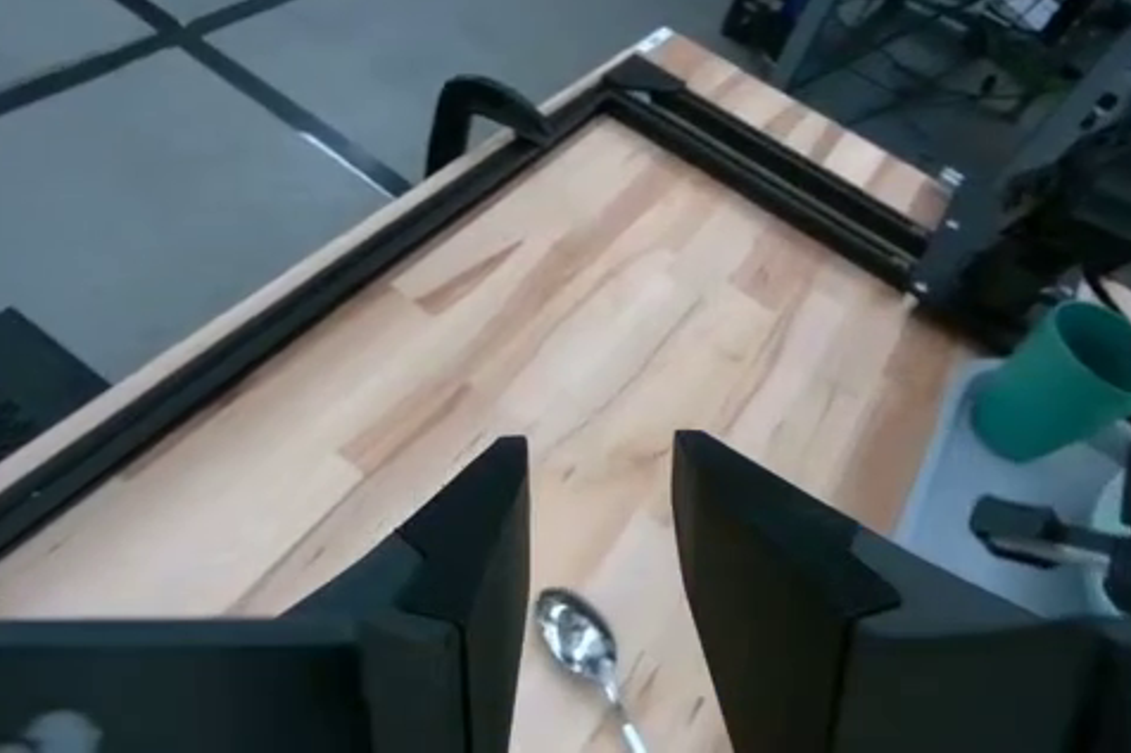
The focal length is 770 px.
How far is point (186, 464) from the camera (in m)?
0.41
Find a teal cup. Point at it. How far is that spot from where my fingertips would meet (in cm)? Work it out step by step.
Where the fingertips would meet: pixel (599, 468), depth ≈ 11.0 cm
Teal cup: pixel (1065, 381), depth ≈ 47.5 cm
Ahead = object depth - fingertip depth = 47.5 - 11.0 = 36.5 cm
Right of the fingertips ≈ 32.4 cm
Down from the fingertips ≈ 1.1 cm
Total distance = √(ahead² + right² + down²) = √(36.5² + 32.4² + 1.1²) = 48.8 cm
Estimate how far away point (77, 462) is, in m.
0.39
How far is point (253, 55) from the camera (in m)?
2.06
